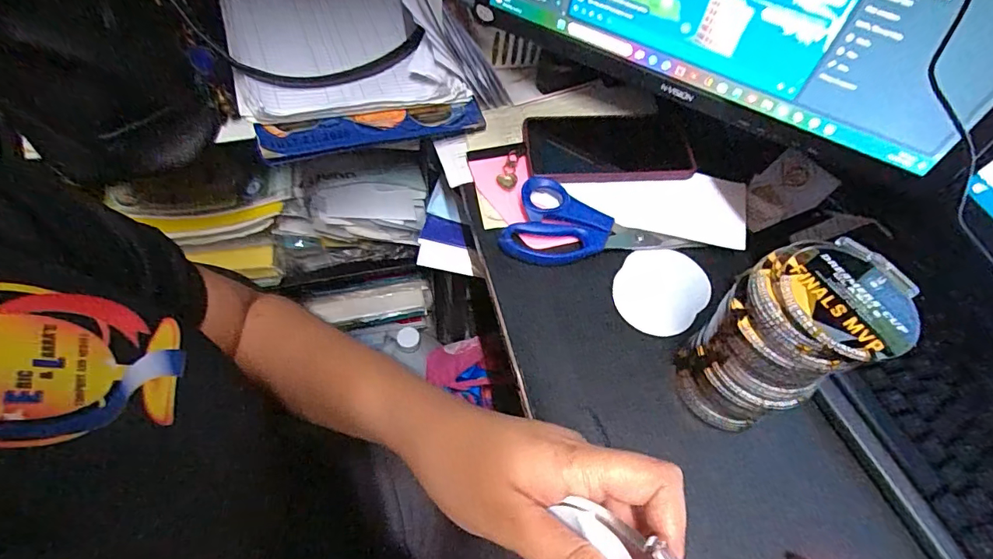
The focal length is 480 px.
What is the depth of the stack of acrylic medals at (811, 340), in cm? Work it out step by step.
Edges: (680, 398), (915, 284)
Actual size across the view: about 18.2 cm
Apparent size = sqrt((915 - 680)^2 + (398 - 284)^2) = 261 px
Distance from the camera = focal length * actual size / apparent size = 480 * 18.2 / 261 = 33.5 cm
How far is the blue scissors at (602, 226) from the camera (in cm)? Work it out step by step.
Edges: (531, 176), (690, 246)
Actual size across the view: about 16.1 cm
Apparent size = sqrt((690 - 531)^2 + (246 - 176)^2) = 174 px
Distance from the camera = focal length * actual size / apparent size = 480 * 16.1 / 174 = 44.4 cm
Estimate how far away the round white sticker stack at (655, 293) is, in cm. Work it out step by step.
Edges: (611, 293), (712, 293)
Actual size across the view: about 9.0 cm
Apparent size = 712 - 611 = 101 px
Distance from the camera = focal length * actual size / apparent size = 480 * 9.0 / 101 = 42.8 cm
